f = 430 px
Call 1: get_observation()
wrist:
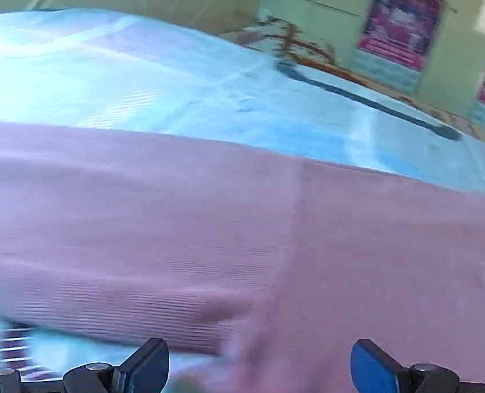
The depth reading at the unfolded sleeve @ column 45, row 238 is 16.9 centimetres.
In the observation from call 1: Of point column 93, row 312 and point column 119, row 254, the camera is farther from point column 119, row 254.
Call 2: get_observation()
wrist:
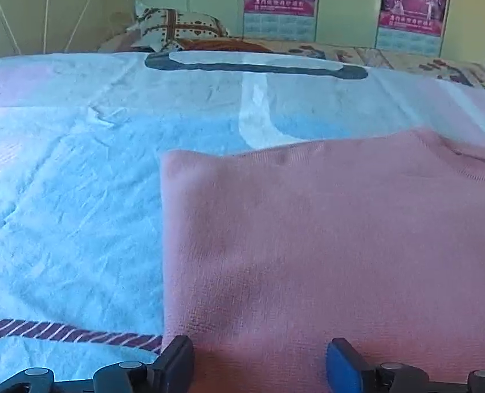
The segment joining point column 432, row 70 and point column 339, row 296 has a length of 165.8 centimetres.
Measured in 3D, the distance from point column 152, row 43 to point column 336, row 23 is 118.7 centimetres.
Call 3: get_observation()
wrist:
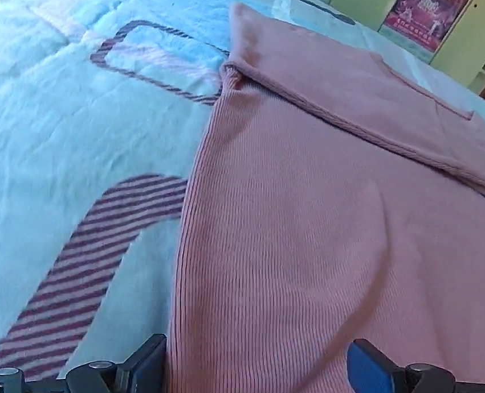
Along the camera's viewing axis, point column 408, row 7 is 222.7 centimetres out.
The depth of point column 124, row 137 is 20.0 centimetres.
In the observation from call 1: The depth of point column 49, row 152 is 22.0 centimetres.
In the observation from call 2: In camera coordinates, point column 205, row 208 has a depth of 20.0 centimetres.
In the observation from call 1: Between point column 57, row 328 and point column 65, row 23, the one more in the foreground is point column 57, row 328.
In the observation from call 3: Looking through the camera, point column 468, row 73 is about 242.4 centimetres away.
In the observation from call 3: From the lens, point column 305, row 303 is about 17.4 centimetres away.
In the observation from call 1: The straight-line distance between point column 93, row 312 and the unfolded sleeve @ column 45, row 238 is 4.5 centimetres.
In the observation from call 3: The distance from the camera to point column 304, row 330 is 16.2 centimetres.
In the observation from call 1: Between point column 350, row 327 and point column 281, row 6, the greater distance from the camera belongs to point column 281, row 6.
